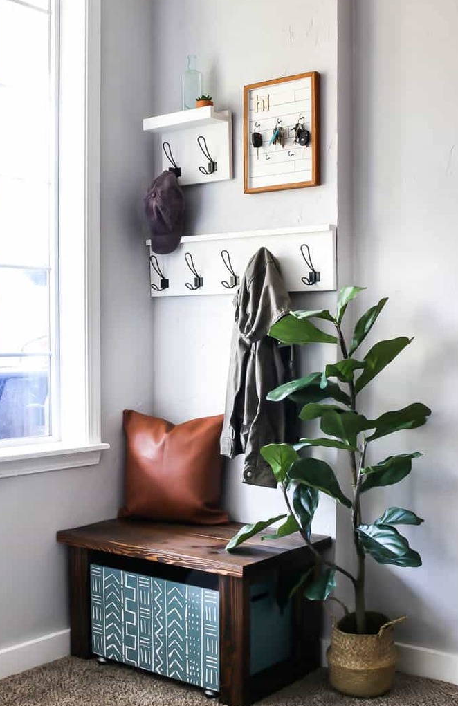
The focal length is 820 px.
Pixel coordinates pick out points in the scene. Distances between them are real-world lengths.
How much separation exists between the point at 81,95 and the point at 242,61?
0.63 m

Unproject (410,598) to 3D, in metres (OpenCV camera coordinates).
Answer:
(0.63, 0.86, 2.85)

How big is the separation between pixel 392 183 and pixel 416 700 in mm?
1730

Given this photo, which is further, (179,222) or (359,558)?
(179,222)

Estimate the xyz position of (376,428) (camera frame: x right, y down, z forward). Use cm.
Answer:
(48, 25, 267)

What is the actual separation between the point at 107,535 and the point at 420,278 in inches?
56.7

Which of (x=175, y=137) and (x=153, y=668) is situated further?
(x=175, y=137)

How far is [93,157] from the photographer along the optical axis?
3.17 m

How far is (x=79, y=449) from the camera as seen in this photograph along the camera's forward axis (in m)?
3.08

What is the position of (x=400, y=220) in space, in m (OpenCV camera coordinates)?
(0.60, -0.46, 2.86)

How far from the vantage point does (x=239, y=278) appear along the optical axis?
3122 mm

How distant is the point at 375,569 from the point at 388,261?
3.62ft

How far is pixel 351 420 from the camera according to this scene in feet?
8.38

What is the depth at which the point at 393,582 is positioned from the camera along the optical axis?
114 inches

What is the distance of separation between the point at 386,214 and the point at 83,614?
1.82 metres

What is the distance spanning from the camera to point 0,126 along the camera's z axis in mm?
3051

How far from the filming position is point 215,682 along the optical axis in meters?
2.63

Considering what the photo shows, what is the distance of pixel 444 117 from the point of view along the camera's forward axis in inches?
109

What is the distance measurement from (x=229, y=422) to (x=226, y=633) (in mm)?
732

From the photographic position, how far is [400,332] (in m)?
2.87

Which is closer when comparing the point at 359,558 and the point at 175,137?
the point at 359,558
